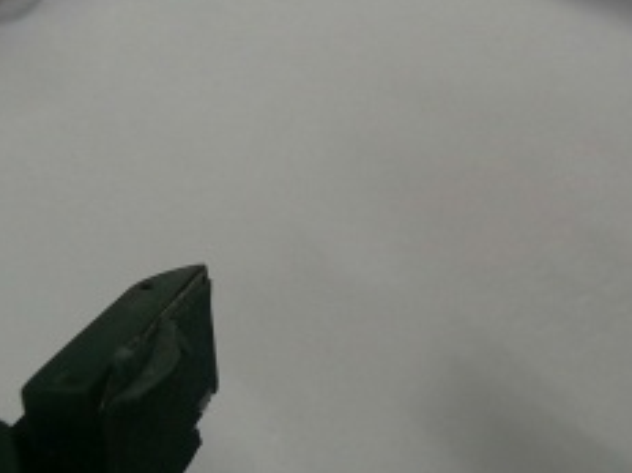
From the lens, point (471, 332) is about 0.155 m away.
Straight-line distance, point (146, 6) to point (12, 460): 0.217 m.
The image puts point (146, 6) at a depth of 0.246 m.
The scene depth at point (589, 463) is 0.133 m.
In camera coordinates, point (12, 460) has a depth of 0.064 m.
